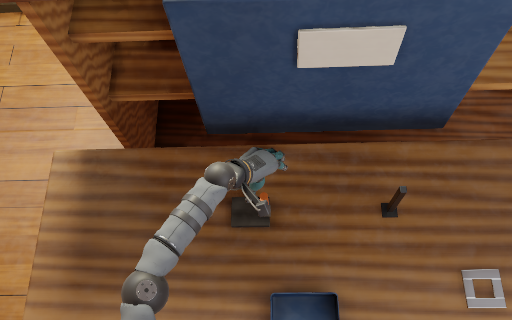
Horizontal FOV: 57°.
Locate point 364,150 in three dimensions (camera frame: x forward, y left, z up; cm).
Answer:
(129.4, -29.8, 2.6)

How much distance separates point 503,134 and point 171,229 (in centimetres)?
175.6

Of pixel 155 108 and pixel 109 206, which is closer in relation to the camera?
pixel 109 206

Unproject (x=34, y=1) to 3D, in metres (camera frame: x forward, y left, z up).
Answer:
(1.114, 0.524, 0.375)

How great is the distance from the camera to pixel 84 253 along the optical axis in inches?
48.20

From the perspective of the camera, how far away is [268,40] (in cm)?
114.4

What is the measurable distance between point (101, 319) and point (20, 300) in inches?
41.18

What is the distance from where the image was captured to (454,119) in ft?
6.919

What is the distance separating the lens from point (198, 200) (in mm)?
871

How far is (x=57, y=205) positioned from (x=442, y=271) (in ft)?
3.333

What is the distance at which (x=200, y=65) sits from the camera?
4.068 ft

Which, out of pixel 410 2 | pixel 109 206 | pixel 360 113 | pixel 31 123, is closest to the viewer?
pixel 410 2

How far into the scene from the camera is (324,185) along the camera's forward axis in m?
1.260

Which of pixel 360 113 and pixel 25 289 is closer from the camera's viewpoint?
pixel 360 113

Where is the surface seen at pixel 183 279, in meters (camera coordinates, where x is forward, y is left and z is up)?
(1.183, 0.182, -0.300)

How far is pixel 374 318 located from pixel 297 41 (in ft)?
2.264

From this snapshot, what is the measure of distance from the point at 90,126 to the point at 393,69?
5.144 ft

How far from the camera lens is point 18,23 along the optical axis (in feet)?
8.458

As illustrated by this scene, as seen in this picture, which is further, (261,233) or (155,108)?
(155,108)

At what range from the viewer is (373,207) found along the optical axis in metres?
1.228

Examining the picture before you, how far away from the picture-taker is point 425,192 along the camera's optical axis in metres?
1.236

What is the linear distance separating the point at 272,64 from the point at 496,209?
0.687 meters

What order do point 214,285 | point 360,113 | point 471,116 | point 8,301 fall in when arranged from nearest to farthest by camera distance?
point 214,285
point 360,113
point 8,301
point 471,116
